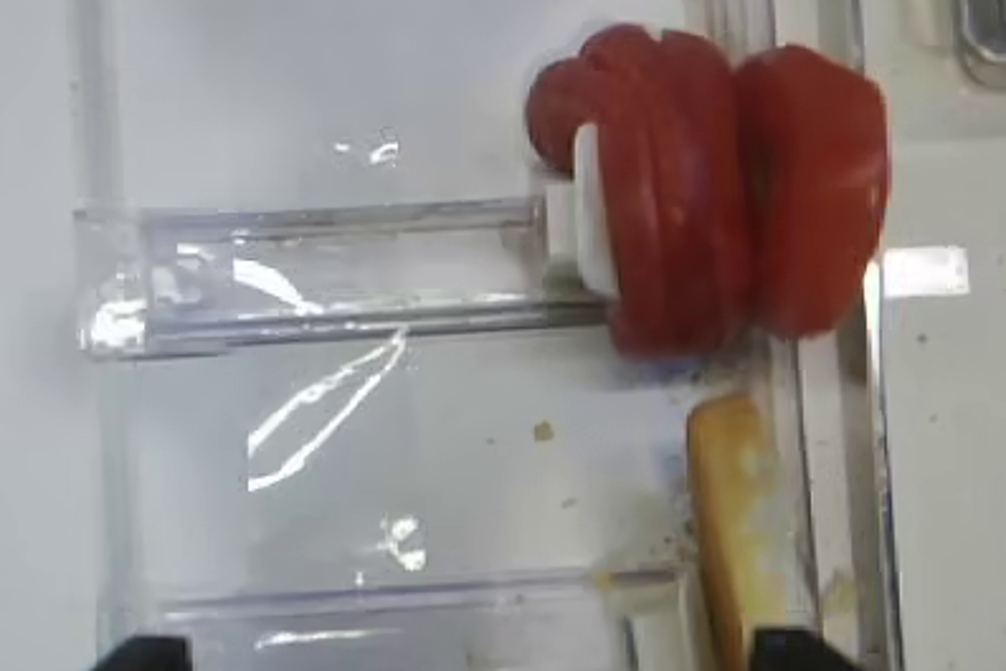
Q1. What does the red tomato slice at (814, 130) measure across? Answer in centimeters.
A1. 2.9 cm

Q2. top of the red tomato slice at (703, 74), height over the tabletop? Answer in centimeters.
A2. 5.5 cm

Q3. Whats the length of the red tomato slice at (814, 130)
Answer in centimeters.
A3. 5.9 cm

